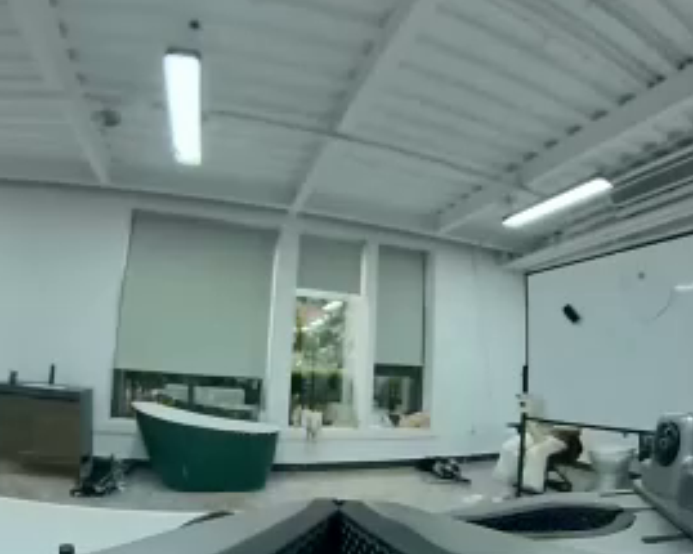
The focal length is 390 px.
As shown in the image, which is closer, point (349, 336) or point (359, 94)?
point (359, 94)

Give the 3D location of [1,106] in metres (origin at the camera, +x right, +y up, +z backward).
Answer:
(-2.661, 1.400, -2.325)

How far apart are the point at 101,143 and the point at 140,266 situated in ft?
4.16

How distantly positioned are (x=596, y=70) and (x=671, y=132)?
40.26 inches

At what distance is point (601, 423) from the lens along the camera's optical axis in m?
1.65

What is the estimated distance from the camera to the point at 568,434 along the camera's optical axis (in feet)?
9.34

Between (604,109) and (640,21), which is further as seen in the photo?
(604,109)

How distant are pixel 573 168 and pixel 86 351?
15.751 feet

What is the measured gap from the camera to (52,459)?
245.7cm

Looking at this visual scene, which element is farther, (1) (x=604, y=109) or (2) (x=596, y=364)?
(1) (x=604, y=109)

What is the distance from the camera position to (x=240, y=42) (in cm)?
206.3

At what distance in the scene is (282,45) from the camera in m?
2.10

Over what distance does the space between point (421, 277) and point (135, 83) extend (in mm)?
3536

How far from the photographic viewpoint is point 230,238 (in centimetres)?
401.1

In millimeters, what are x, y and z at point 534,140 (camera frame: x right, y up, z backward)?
(1479, 1095, -2878)

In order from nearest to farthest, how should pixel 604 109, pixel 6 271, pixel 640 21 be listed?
1. pixel 640 21
2. pixel 604 109
3. pixel 6 271

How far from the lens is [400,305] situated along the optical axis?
14.739 feet

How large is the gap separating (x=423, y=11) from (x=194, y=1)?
1.16 m

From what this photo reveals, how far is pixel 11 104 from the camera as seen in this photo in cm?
232.2

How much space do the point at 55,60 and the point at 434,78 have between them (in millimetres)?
2303

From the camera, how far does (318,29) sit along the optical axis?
1982 mm

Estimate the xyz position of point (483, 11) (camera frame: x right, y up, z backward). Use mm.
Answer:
(711, 1390, -1797)

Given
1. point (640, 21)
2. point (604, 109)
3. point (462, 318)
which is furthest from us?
point (462, 318)
